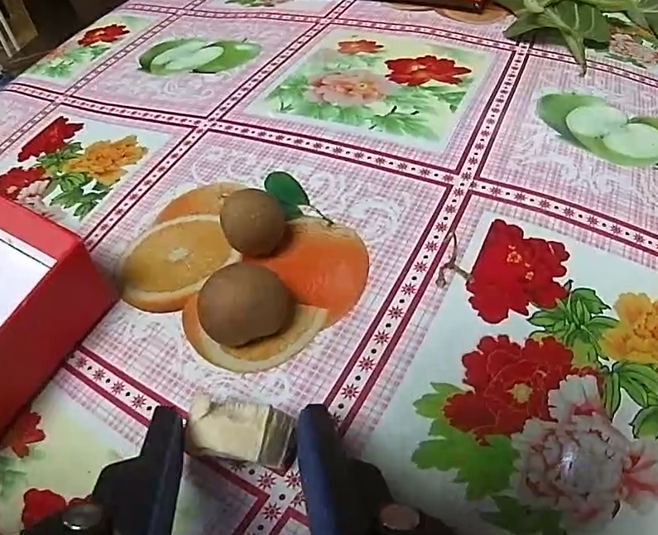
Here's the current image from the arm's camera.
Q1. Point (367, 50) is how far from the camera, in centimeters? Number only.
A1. 26

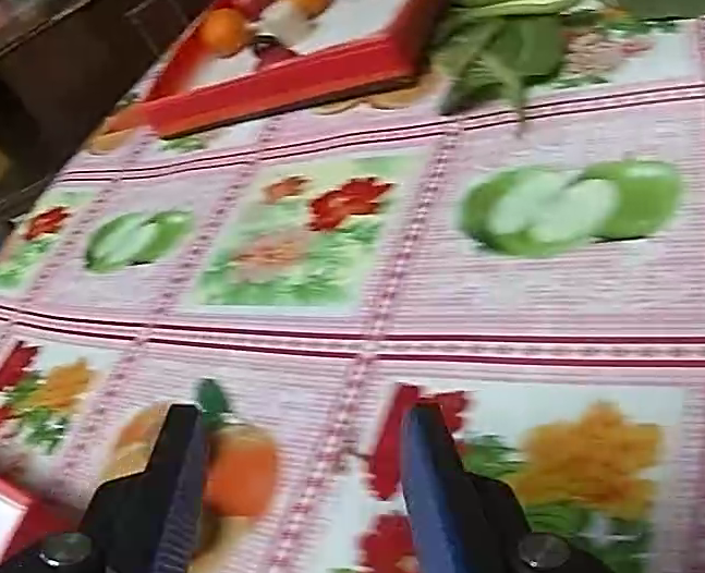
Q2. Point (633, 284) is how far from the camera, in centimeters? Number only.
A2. 20

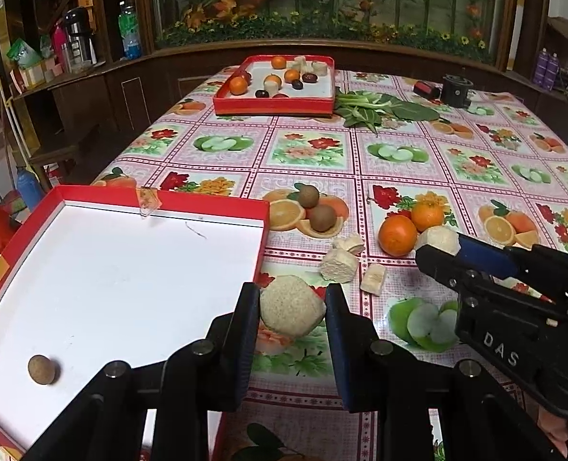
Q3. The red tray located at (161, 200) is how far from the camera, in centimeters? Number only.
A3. 27

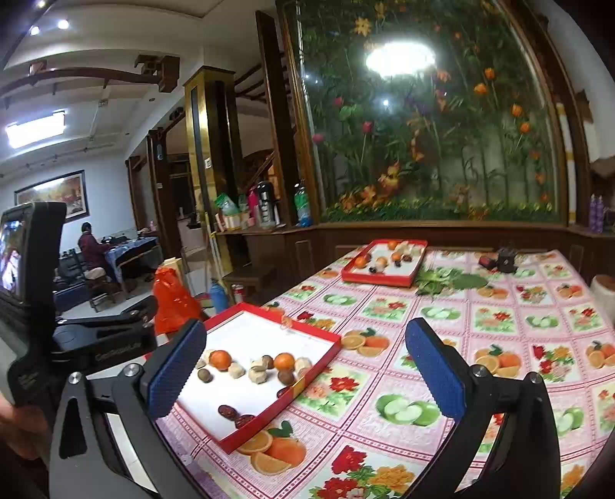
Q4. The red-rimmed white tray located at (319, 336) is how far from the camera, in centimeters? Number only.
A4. 40

